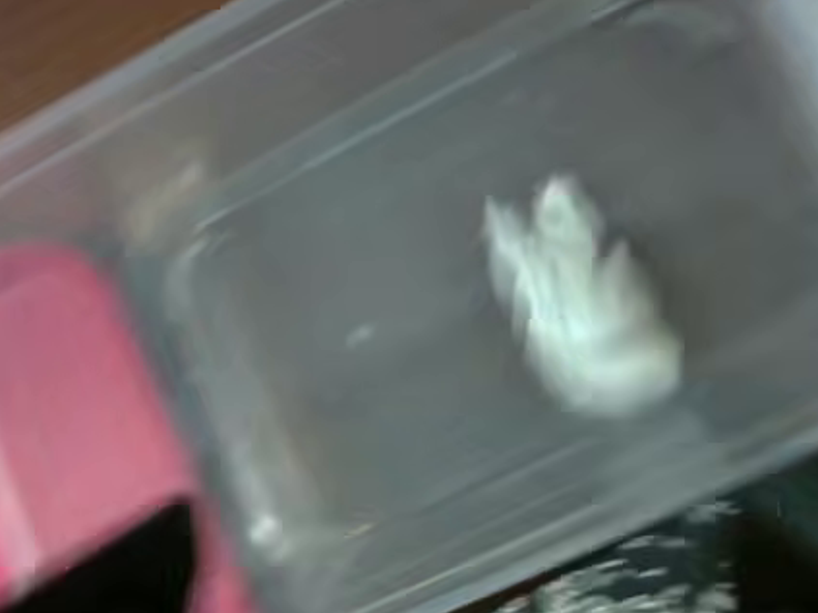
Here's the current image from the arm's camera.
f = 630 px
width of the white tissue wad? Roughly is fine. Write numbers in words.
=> six centimetres
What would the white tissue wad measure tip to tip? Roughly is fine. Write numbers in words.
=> ten centimetres
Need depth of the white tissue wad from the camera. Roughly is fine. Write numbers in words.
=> twenty-seven centimetres
